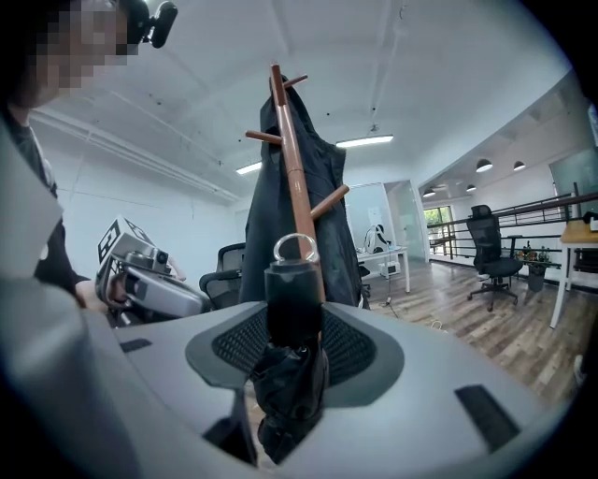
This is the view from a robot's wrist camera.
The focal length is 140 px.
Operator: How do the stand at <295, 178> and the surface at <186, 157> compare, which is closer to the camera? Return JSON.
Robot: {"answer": "stand at <295, 178>"}
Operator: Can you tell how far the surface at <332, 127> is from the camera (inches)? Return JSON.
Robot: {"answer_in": 106.0}
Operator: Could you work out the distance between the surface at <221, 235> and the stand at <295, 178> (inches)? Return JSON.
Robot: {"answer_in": 160.1}
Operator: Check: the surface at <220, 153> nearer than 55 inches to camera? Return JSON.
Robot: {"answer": false}
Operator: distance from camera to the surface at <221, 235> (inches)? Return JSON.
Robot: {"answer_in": 145.3}
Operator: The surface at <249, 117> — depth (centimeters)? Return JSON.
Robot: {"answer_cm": 227.7}
